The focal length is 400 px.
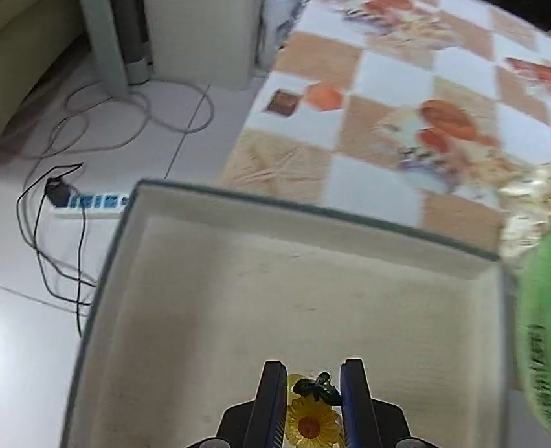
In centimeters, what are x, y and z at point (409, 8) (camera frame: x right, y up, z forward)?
(13.6, 23.7, 36.9)

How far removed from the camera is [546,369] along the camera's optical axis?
86 millimetres

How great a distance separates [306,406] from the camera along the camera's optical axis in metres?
0.117

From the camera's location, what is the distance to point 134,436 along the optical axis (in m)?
0.171

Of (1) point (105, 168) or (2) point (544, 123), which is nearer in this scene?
(2) point (544, 123)

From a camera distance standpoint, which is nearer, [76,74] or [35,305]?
[35,305]

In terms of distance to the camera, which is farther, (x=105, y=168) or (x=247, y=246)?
(x=105, y=168)

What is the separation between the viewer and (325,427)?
113 millimetres

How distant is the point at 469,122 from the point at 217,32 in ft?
2.542

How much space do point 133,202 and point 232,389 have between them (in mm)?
109

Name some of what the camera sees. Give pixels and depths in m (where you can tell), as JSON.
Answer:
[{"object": "yellow sunflower charm", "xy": [309, 426], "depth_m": 0.114}, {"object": "bangle", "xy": [537, 339]}, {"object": "shallow cream box", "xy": [155, 242], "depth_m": 0.224}]

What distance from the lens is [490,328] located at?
20.0 centimetres

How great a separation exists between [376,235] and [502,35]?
0.344m

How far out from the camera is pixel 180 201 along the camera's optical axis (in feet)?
0.700

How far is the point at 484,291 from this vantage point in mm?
213

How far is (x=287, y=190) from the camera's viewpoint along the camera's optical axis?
250mm

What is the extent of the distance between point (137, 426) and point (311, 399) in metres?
0.109

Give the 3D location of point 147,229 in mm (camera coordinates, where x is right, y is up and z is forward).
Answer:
(-75, -2, 227)
